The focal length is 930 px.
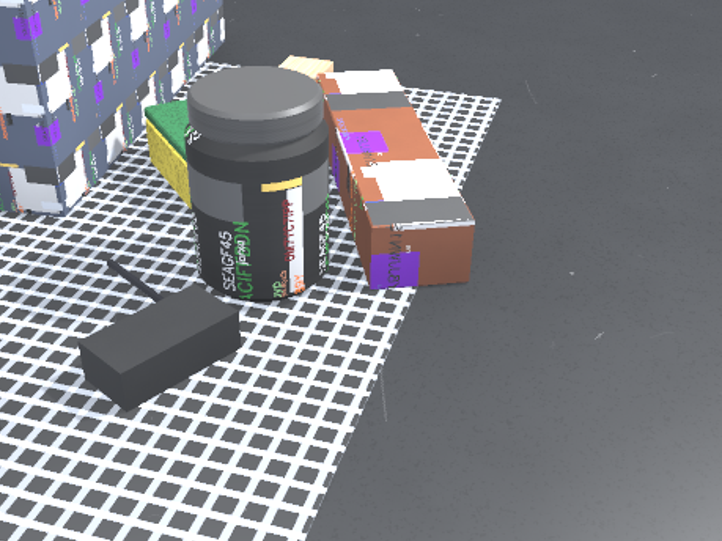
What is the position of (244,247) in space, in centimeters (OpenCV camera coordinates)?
(-5.3, -1.0, 42.6)

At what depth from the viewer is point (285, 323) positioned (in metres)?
0.436

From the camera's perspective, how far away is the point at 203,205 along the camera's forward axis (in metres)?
0.425

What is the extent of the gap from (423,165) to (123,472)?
0.759 feet

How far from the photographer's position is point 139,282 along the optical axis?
1.495ft

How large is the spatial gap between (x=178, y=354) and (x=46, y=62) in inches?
7.34

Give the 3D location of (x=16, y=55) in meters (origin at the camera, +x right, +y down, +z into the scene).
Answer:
(-0.172, -0.107, 0.467)

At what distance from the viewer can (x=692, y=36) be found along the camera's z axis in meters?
0.797

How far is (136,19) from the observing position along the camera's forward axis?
583mm

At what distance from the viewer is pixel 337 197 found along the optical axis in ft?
1.777

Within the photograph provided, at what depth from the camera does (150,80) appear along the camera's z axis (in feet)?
2.020

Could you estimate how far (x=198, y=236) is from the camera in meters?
0.441
